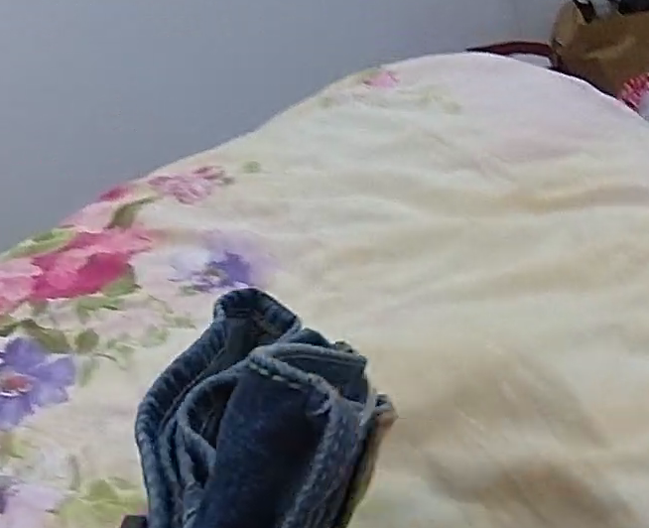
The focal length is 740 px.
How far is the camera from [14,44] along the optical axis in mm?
1574

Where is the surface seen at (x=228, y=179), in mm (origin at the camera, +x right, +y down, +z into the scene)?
(-89, -81, 699)

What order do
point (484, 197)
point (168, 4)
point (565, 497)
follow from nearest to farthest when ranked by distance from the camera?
point (565, 497), point (484, 197), point (168, 4)

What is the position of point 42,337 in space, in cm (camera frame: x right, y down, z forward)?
(-22.8, 5.8, 57.4)

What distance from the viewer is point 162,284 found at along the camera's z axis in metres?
0.587

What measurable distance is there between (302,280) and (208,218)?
161mm

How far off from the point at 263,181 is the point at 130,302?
0.170 m

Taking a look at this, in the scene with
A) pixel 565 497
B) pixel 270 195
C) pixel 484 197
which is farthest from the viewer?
pixel 270 195

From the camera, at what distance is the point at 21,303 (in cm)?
64.5

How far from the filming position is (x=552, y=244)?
0.459 m

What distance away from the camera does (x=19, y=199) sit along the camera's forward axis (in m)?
1.696

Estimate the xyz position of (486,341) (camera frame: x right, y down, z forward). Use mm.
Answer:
(89, 41, 402)

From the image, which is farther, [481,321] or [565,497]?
[481,321]

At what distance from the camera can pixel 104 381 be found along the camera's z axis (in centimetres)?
49.4

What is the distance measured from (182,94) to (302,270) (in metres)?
1.330

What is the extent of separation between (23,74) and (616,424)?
160.7 centimetres

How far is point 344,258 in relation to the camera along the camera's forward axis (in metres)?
0.525

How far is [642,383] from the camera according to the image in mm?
343

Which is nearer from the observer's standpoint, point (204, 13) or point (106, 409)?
point (106, 409)

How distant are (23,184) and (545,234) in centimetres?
150.1

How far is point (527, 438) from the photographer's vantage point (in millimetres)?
342

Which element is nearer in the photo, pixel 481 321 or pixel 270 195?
pixel 481 321

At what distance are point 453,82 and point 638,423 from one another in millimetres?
432
